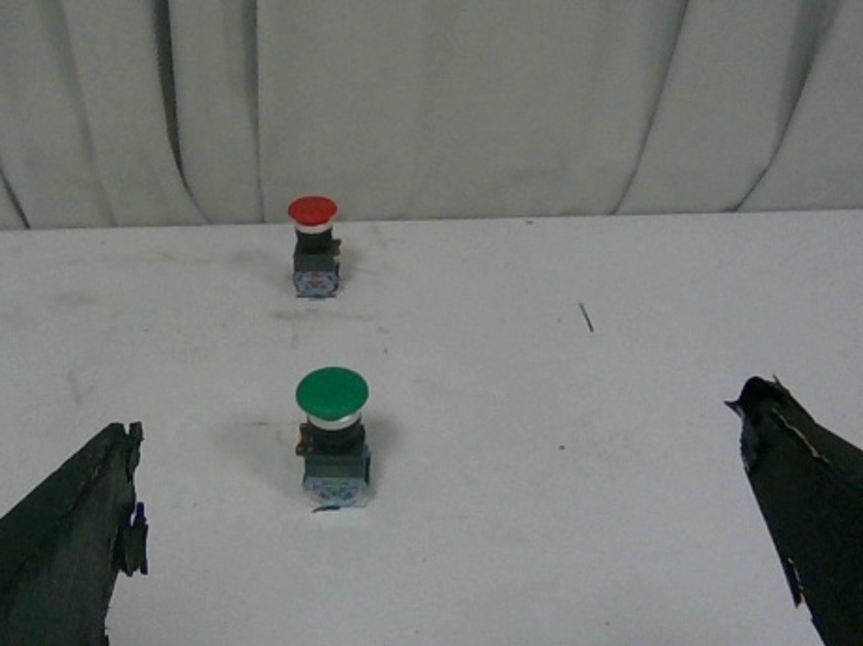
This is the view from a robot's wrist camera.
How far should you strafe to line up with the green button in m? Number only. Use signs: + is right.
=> -0.017
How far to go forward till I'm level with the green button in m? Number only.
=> 0.224
